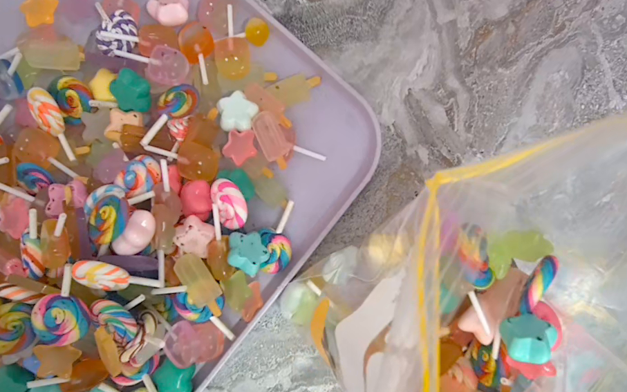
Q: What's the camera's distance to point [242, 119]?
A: 27.7 cm
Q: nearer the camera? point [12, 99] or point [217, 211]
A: point [217, 211]
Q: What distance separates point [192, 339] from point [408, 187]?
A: 15.0 cm
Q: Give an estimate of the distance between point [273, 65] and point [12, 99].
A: 15.6 cm
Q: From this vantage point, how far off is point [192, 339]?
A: 26.5 cm
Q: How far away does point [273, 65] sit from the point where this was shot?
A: 29.4 cm
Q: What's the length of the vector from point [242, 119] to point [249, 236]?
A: 6.4 cm
